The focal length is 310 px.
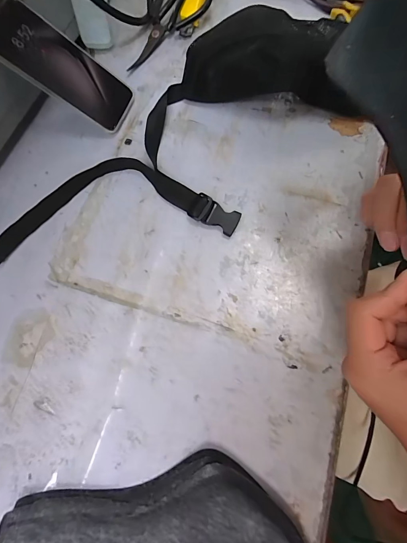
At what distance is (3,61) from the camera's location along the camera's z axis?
34.1cm

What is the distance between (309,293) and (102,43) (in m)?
0.47

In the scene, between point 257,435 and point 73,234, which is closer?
point 257,435

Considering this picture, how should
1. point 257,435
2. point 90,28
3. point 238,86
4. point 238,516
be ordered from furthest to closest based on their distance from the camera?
point 90,28 > point 238,86 > point 257,435 > point 238,516

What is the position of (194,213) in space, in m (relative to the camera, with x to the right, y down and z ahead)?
(-0.010, -0.069, 0.360)

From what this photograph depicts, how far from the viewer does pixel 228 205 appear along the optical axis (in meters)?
0.38

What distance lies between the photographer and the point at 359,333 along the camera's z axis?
0.21m

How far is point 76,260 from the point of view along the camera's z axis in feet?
1.21

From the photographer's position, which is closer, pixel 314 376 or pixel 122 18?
pixel 314 376

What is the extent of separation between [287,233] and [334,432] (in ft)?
0.67

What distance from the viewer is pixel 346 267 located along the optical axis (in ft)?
1.13

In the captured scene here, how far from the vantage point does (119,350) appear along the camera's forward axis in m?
0.34

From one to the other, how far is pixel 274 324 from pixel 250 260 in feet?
0.24

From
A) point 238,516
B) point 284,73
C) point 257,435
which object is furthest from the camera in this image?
point 284,73

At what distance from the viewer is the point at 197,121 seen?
0.41 metres

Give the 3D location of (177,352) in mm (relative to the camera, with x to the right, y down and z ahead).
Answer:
(-26, 81, 335)

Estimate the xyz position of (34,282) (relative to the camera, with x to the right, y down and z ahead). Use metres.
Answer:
(-0.188, 0.009, 0.364)

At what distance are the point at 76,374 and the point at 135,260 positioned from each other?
0.423 feet

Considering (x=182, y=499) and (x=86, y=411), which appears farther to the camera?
(x=86, y=411)

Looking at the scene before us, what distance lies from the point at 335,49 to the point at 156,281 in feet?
0.88

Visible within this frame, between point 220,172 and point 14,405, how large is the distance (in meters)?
0.33

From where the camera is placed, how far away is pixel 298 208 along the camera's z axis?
0.37 meters

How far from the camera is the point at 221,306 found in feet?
1.13
